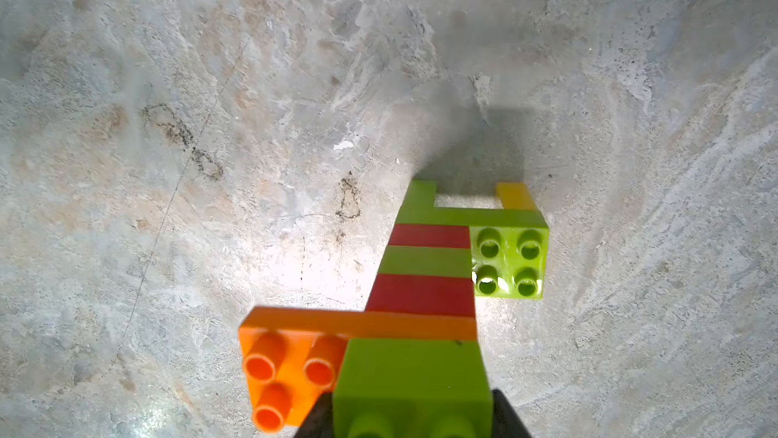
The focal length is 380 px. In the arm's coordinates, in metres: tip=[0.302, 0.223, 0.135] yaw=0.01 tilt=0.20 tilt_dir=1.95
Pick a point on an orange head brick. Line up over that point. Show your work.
Orange head brick: at (289, 370)
Going straight down, the gripper lands at: (405, 411)
Error right in the picture ≈ -0.029 m
Error up in the picture ≈ 0.009 m
Picture right, in the arm's axes = (cos(yaw), sin(yaw)) = (cos(0.01), sin(0.01)) = (1.000, 0.010)
Picture up, in the arm's axes = (-sin(yaw), cos(yaw)) = (-0.010, 1.000)
Move = error right × picture right + error up × picture up = -0.029 × (1.000, 0.010) + 0.009 × (-0.010, 1.000) = (-0.029, 0.009) m
New position = tip + move = (0.302, 0.223) + (-0.029, 0.009) = (0.273, 0.232) m
Distance to move = √((-0.029)² + 0.009²) = 0.030 m
Lined up already (within 0.02 m)? 0.030 ≥ 0.02, so no
